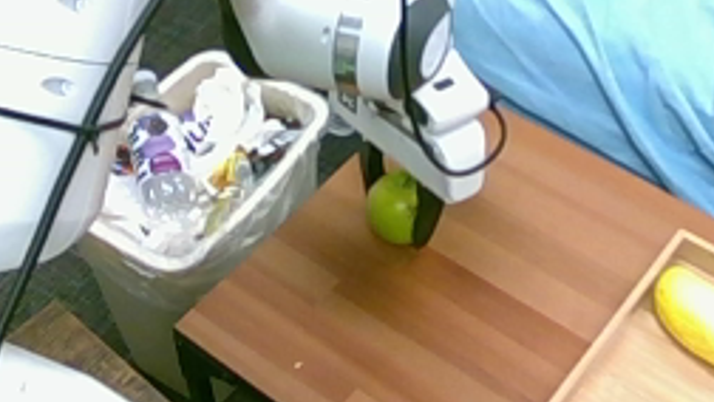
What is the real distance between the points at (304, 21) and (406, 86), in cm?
9.6
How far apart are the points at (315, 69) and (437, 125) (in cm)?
13.3
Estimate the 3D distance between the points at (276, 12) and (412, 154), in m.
0.226
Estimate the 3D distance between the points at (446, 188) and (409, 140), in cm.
6.0
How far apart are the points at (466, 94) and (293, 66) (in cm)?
17.1
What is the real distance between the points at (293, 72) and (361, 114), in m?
0.199
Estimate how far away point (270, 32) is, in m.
0.896
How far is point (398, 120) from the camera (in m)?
1.053
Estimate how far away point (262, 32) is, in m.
0.895
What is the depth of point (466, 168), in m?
1.004
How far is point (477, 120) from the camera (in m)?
1.005
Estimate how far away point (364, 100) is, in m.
1.092
